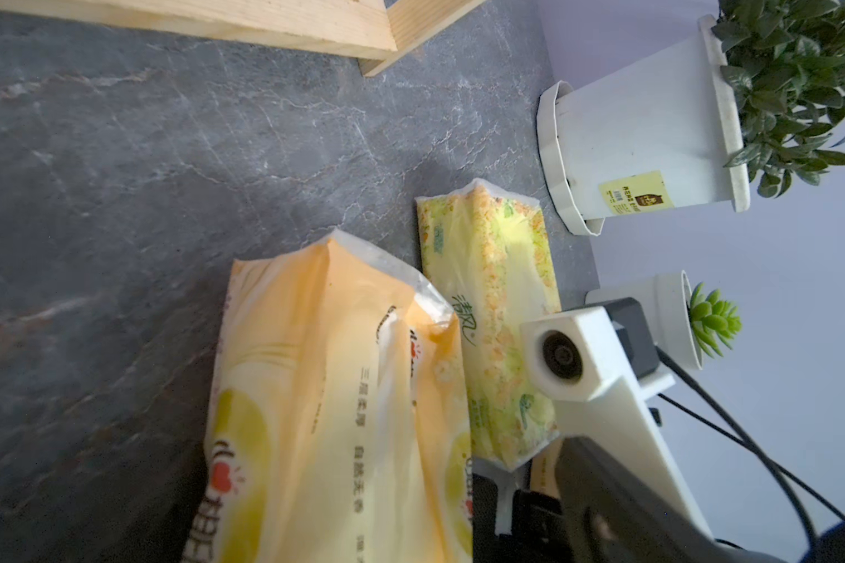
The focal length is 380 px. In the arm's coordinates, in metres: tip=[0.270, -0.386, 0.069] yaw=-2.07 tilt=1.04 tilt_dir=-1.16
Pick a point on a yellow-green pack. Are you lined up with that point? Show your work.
Yellow-green pack: pixel (494, 292)
Where the gripper would land if it went straight down: (264, 432)
Offset right in the image ≈ 0.092 m
Offset up in the image ≈ 0.051 m
Image right, in the arm's axes = (cos(yaw), sin(yaw)) = (cos(-2.07), sin(-2.07)) = (-0.479, -0.878)
Image up, in the arm's axes = (-sin(yaw), cos(yaw)) = (0.878, -0.479)
Move = offset right · image right + offset up · image up = 0.092 · (-0.479, -0.878) + 0.051 · (0.878, -0.479) = (0.001, -0.105) m
New position = tip + move = (0.270, -0.386) + (0.001, -0.105) = (0.271, -0.491) m
Length of the move = √(0.001² + (-0.105)²) = 0.105 m
Lined up (within 0.02 m)? 0.105 ≥ 0.02, so no
